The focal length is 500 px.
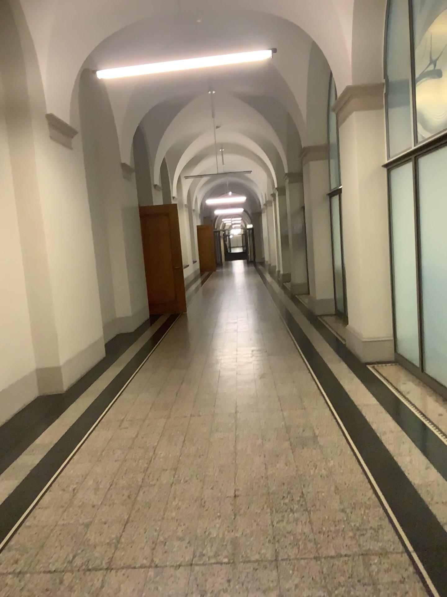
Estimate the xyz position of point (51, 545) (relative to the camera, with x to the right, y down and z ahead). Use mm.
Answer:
(-895, 1284, 2568)

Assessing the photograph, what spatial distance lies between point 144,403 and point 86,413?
54 centimetres

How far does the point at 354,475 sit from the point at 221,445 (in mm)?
1042

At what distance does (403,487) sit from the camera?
288 centimetres

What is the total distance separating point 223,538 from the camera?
2.53 meters

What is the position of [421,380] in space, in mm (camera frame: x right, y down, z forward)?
(1929, 815, 4867)

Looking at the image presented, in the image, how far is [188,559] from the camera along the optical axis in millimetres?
2389

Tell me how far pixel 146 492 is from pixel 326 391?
2.24 m

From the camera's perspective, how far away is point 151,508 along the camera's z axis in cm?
287

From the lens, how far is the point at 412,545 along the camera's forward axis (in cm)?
237

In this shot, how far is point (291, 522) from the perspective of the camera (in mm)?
2617

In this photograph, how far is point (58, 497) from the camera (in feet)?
10.1

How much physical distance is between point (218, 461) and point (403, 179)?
322 cm

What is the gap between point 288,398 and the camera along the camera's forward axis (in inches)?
182

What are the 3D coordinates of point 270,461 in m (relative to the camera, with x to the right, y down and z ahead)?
(0.31, 1.11, 3.36)

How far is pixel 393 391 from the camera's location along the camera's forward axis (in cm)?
459
